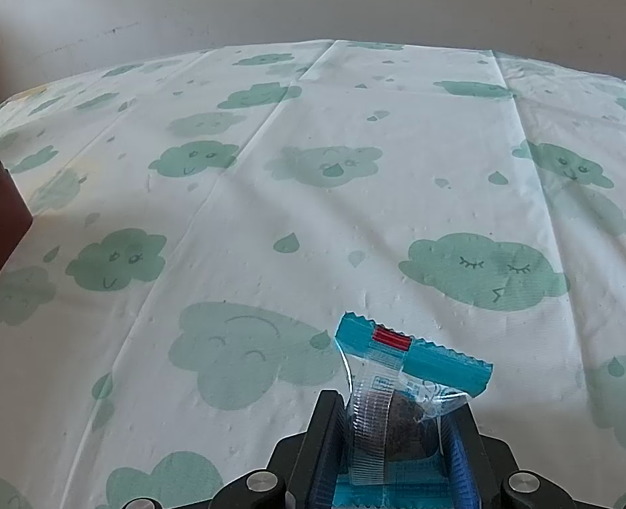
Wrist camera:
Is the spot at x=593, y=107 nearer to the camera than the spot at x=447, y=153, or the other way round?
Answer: The spot at x=447, y=153 is the nearer one.
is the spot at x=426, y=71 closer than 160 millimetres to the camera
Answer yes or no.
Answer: no
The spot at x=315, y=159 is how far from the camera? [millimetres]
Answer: Estimated at 239 millimetres.
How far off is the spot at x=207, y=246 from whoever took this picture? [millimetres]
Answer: 194 millimetres.
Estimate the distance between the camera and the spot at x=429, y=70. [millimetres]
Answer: The depth is 346 millimetres.
